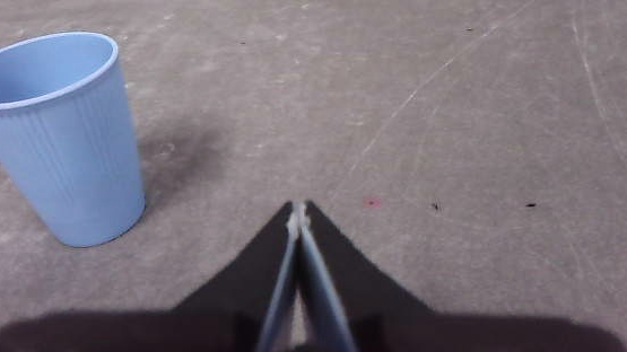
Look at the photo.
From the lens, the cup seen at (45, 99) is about 23.3 centimetres away.
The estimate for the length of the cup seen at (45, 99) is 12.1 centimetres.
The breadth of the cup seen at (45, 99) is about 7.0 centimetres.
